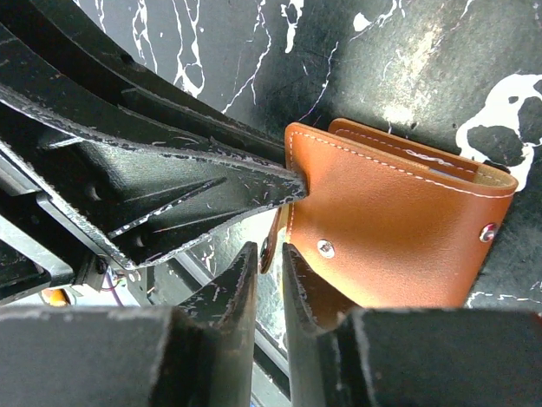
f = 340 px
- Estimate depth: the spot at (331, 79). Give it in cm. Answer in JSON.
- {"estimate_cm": 13.7}
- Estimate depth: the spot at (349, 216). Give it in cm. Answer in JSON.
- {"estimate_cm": 13.3}
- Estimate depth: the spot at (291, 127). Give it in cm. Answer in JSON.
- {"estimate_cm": 13.4}
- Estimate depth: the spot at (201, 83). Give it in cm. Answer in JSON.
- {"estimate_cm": 19.3}
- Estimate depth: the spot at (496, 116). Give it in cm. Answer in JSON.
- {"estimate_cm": 10.3}
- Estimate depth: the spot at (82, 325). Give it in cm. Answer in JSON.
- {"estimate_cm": 3.4}
